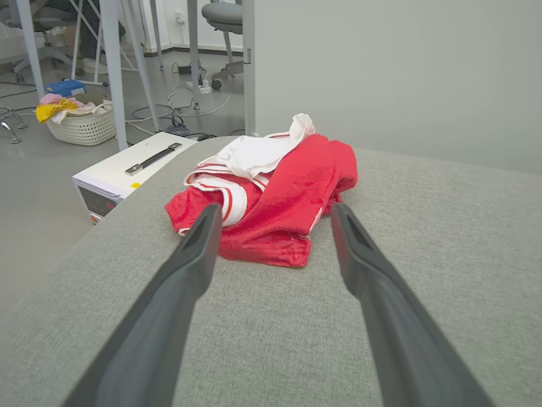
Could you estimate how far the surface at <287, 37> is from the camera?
60.0 centimeters or so.
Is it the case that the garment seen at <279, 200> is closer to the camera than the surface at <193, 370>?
No.
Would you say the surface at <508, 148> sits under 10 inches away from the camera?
No.
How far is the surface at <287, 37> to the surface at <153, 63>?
Close to 240.4 centimeters.
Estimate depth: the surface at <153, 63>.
Close to 249.4 centimeters.
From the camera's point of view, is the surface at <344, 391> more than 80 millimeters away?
Yes.
